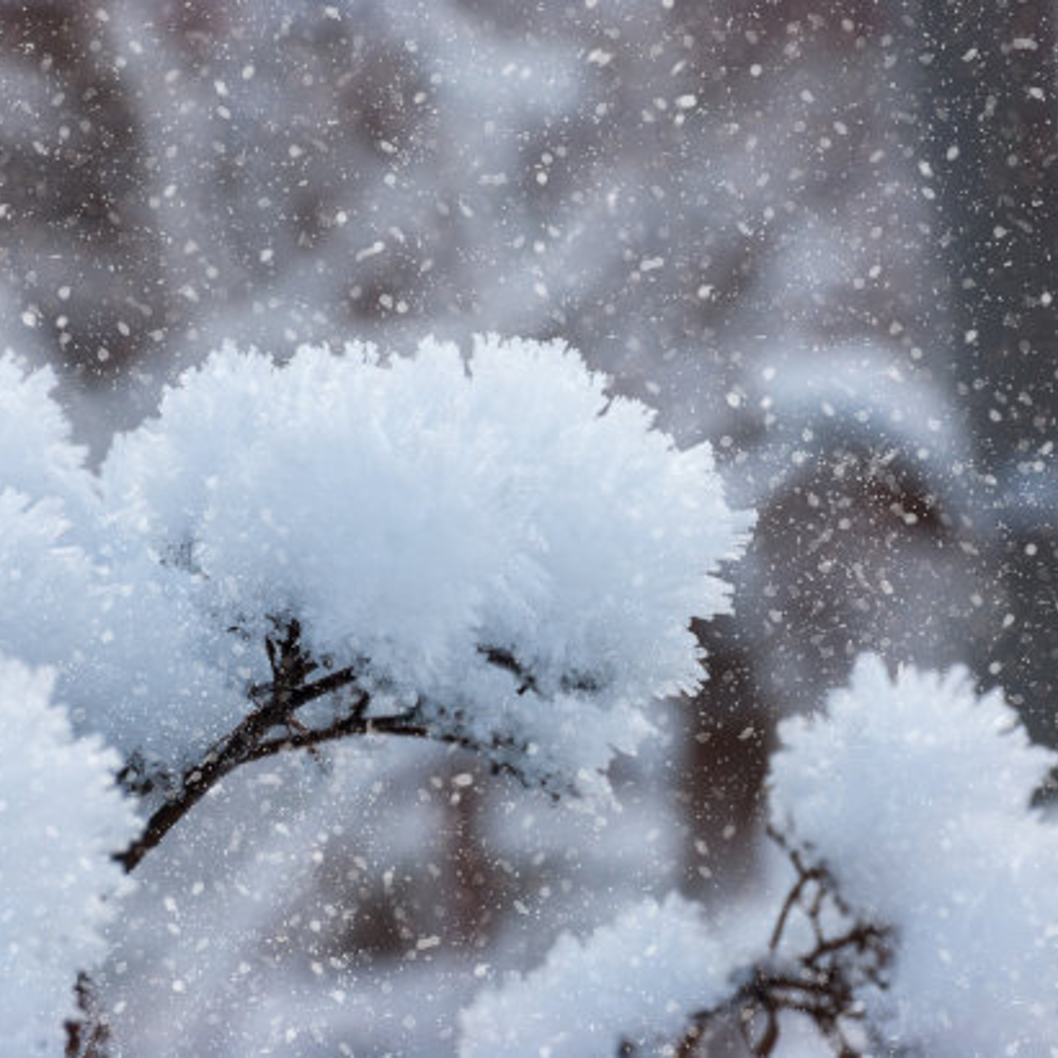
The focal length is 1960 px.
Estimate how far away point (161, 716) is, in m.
0.247
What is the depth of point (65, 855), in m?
0.199
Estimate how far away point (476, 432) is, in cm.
22.4
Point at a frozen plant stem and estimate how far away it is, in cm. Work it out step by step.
Pixel: (267, 721)
Edges: (117, 855), (365, 695)
Span in the image = sqrt((365 - 117)^2 + (855 - 695)^2) = 295 px
Actual span ≈ 3.6 cm
Depth = focal length * actual span / span in the image = 1960 * 3.6 / 295 = 23.9 cm
